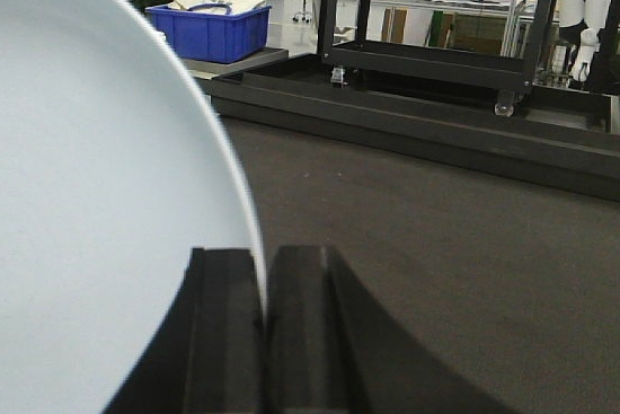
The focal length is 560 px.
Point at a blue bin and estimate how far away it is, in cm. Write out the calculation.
Position in the image: (204, 37)
Edge pixels: (207, 59), (208, 13)
Size in the image = sqrt((208 - 207)^2 + (59 - 13)^2) = 46 px
Actual size: about 15.7 cm
Distance = focal length * actual size / size in the image = 560 * 15.7 / 46 = 191.1 cm
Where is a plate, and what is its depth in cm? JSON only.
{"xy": [69, 165], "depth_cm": 15.5}
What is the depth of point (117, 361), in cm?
15.0
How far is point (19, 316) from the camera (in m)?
0.158
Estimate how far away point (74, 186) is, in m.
0.155
